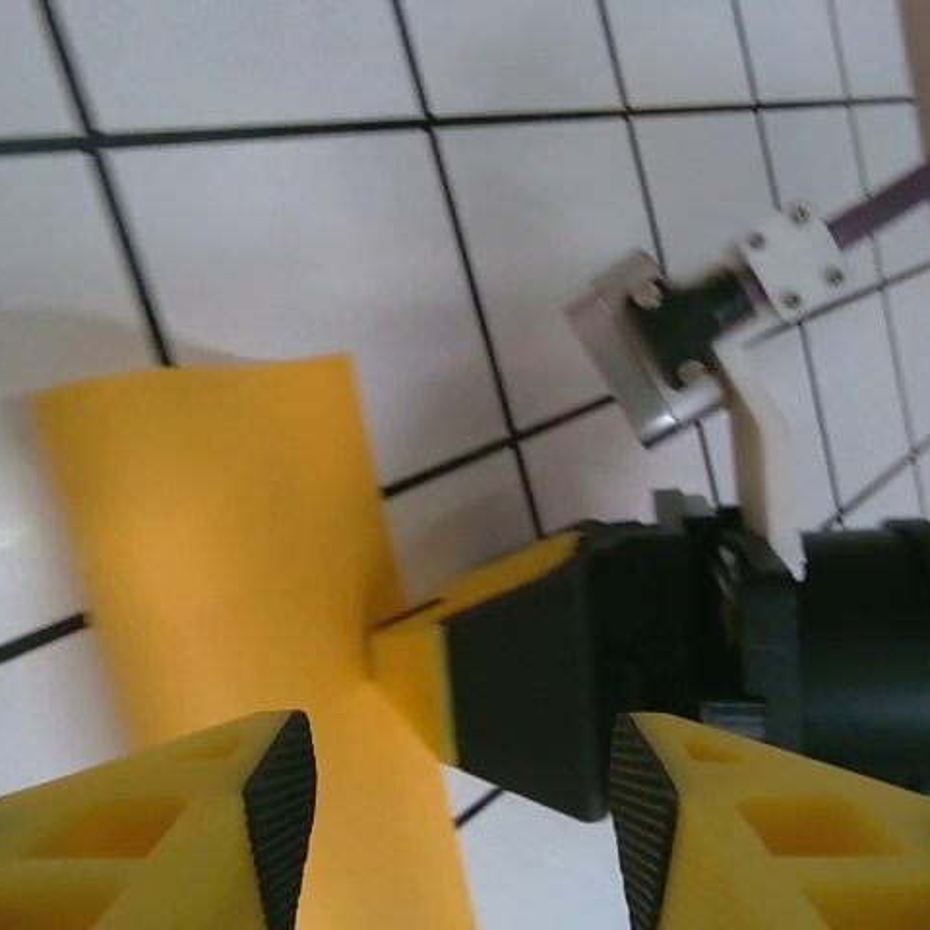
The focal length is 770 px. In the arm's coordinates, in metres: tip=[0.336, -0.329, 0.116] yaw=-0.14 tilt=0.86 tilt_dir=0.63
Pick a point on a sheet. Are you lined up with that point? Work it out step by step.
Sheet: at (225, 562)
Where the gripper would land if it went straight down: (167, 653)
Gap right in the picture ≈ 0.011 m
Gap up in the picture ≈ 0.021 m
Picture right, in the arm's axes = (cos(yaw), sin(yaw)) = (cos(-0.14), sin(-0.14)) = (0.990, -0.140)
Picture up, in the arm's axes = (-sin(yaw), cos(yaw)) = (0.140, 0.990)
Move = gap right × picture right + gap up × picture up = 0.011 × (0.990, -0.140) + 0.021 × (0.140, 0.990) = (0.014, 0.019) m
Target = tip + move = (0.336, -0.329) + (0.014, 0.019) = (0.350, -0.310) m
Distance to move = √(0.014² + 0.019²) = 0.024 m
Lined up (within 0.02 m)? 0.024 ≥ 0.02, so no
